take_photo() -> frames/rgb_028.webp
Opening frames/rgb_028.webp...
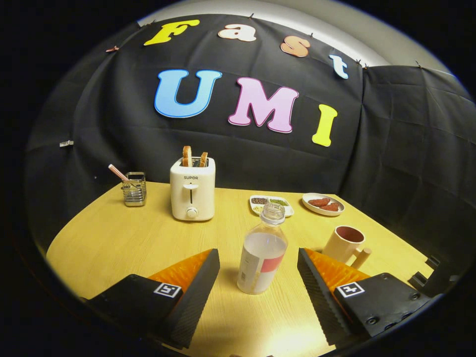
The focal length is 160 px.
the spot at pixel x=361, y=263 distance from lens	209 mm
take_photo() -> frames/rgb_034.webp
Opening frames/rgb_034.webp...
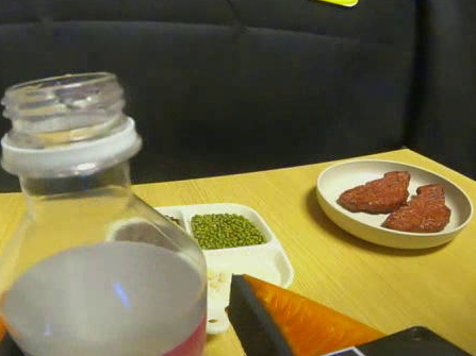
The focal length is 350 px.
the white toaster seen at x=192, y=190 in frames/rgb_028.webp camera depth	391 mm
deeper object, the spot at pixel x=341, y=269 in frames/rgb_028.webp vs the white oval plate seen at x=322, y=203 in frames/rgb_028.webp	The white oval plate seen at x=322, y=203 in frames/rgb_028.webp
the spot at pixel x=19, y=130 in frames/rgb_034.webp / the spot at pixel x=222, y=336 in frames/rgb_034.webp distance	216 mm
